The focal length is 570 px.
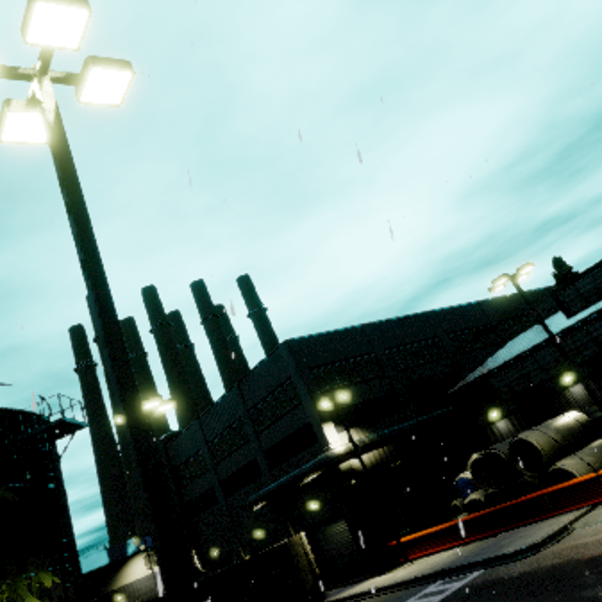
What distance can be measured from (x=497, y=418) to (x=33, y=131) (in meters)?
39.8

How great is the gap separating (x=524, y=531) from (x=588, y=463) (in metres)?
4.93

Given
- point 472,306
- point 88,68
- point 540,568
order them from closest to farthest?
point 88,68, point 540,568, point 472,306

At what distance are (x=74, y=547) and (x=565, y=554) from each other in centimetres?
1935

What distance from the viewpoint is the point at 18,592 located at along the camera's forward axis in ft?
67.4

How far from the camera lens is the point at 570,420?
116 ft

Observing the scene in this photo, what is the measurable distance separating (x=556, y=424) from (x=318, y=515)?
17464 mm

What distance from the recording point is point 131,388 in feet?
17.8

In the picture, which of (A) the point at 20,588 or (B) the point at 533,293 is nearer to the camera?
(A) the point at 20,588

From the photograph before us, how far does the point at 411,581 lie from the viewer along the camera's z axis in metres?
31.1

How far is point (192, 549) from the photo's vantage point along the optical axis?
55.9 metres

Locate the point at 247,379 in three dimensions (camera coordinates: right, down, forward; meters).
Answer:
(-4.65, 5.83, 47.58)

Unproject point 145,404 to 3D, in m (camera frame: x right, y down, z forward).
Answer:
(-6.17, 3.81, 22.69)

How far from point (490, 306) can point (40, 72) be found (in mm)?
56982

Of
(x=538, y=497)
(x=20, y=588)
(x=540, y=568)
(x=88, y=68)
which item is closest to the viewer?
(x=88, y=68)

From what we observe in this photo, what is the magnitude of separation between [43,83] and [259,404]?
136ft

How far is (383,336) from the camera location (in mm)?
49038

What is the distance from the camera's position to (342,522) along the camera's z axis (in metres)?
41.7

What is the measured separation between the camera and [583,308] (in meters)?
39.8

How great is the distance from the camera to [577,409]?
1503 inches

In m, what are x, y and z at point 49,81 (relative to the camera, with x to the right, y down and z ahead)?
(-3.27, -2.84, 6.68)

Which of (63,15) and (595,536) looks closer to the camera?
(63,15)
